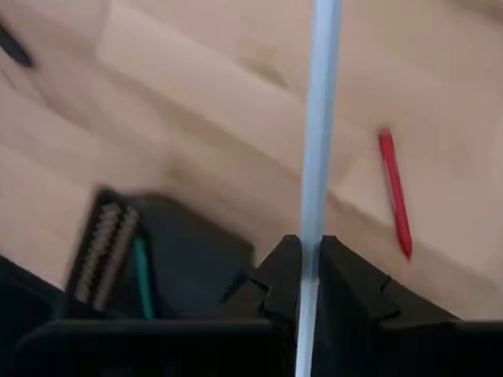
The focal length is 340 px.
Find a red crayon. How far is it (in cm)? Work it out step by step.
Position in the image: (386, 145)
Opposite edges: (383, 129), (408, 258)
Apparent span = sqrt((408 - 383)^2 + (258 - 129)^2) = 131 px
True span: about 8.8 cm
Depth = focal length * true span / apparent span = 340 * 8.8 / 131 = 22.8 cm
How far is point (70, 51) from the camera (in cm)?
23.5
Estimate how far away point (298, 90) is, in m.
0.214
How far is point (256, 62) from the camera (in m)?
0.214
